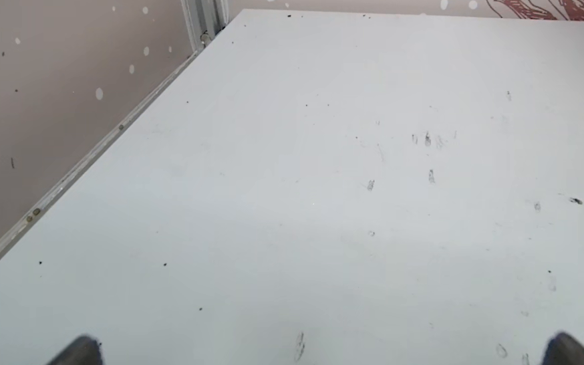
> As seen in the photo, which lies farther from the camera: the surface at (548,119) or the surface at (180,247)?
For the surface at (548,119) versus the surface at (180,247), the deeper object is the surface at (548,119).
> As seen in the photo, which lies farther from the camera: the surface at (111,260) or the surface at (87,83)?
For the surface at (111,260) versus the surface at (87,83), the deeper object is the surface at (87,83).
> As seen in the photo, which lies farther from the camera: the surface at (495,325) or the surface at (150,45)?
For the surface at (495,325) versus the surface at (150,45), the deeper object is the surface at (150,45).
> Give me the direct distance from the surface at (180,247) to the surface at (87,83).
The surface at (180,247) and the surface at (87,83) are 224 mm apart.
> What distance is the surface at (255,299) from the camera at?
The surface at (255,299) sits 245 mm from the camera.
